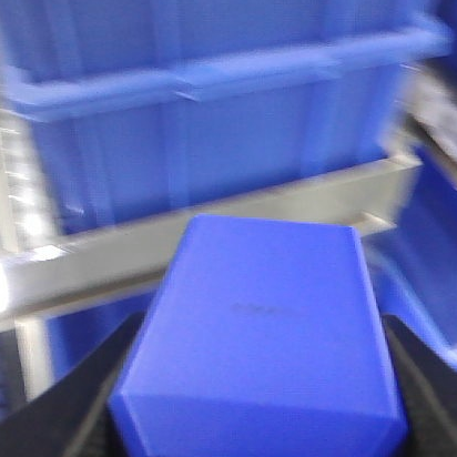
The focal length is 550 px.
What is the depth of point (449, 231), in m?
1.405
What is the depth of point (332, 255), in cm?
11.9
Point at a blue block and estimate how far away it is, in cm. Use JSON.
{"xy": [266, 291], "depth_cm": 10.7}
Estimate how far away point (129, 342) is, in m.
0.099
